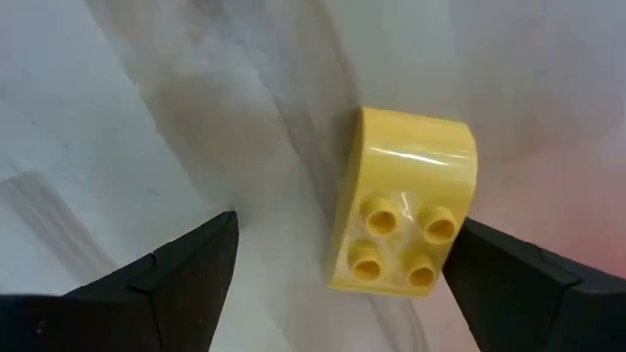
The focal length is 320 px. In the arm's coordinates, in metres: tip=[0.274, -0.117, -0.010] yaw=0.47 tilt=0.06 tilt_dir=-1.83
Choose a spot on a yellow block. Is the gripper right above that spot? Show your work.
Yellow block: pixel (405, 199)
Where the gripper would land: (342, 227)
Error right in the image ≈ 0.014 m
Error up in the image ≈ 0.022 m
Image right, in the arm's axes = (cos(yaw), sin(yaw)) = (cos(0.47), sin(0.47)) = (0.892, 0.453)
Image up, in the arm's axes = (-sin(yaw), cos(yaw)) = (-0.453, 0.892)
Move = error right × image right + error up × image up = 0.014 × (0.892, 0.453) + 0.022 × (-0.453, 0.892) = (0.003, 0.026) m
Target = tip + move = (0.274, -0.117) + (0.003, 0.026) = (0.277, -0.091) m
Length of the move = √(0.003² + 0.026²) = 0.026 m
Lined up (within 0.02 m)? 0.026 ≥ 0.02, so no
